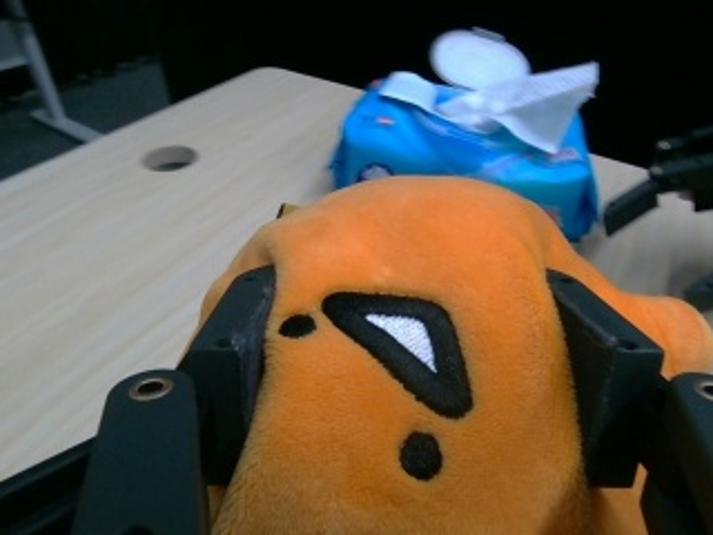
I want to know how far pixel (241, 469) is from the camera. Reply in plain English. The depth is 69 millimeters.
I want to know how far the plush toy @ (399, 446) is from the camera. Reply in plain English. The depth is 70 millimeters.
I want to know how far pixel (36, 324) is from the camera. Reply in plain English. The depth is 295 millimeters.
I want to know how far pixel (306, 244) is from the camera. Reply in plain English. The depth is 93 millimeters.
I want to know how far pixel (653, 206) is from the camera. Reply in plain English. The depth is 309 millimeters.
I want to know how far pixel (250, 440) is from the camera. Reply in plain English. The depth is 71 millimeters.
Need depth of pixel (573, 464) from the camera. Reply in plain English. Somewhere near 73 millimeters.
